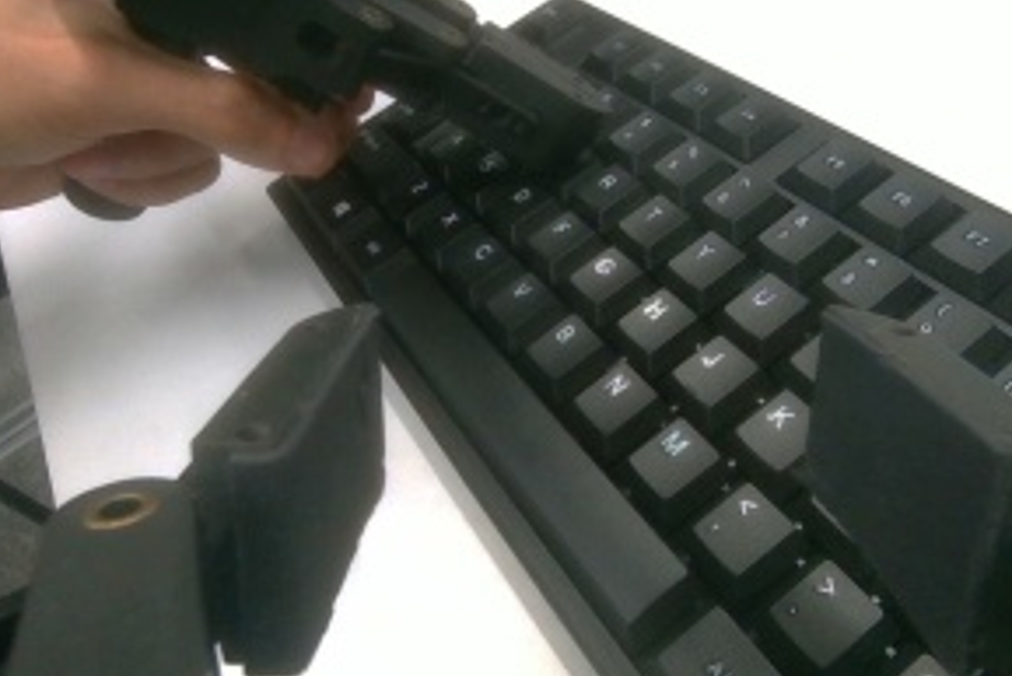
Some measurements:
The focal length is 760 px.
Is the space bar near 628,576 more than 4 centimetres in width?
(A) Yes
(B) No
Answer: (B) No
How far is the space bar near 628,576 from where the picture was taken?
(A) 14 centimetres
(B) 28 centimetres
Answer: (A) 14 centimetres
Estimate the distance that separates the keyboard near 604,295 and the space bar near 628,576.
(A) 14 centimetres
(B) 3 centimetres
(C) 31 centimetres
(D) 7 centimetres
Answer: (D) 7 centimetres
